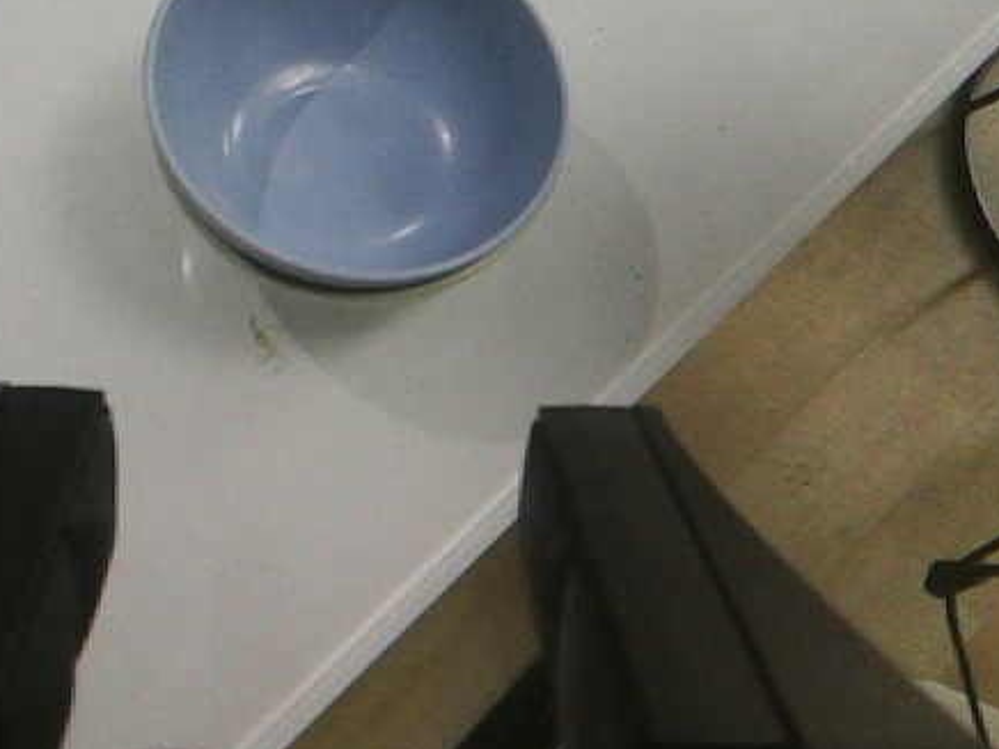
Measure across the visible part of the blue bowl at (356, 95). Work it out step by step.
Physical size ≈ 13.2 cm
Edge pixels: (147, 99), (564, 99)
Size in pixels = 564 - 147 = 417 px
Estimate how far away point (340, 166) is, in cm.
39.8
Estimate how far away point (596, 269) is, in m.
0.407
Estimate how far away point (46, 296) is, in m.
0.394
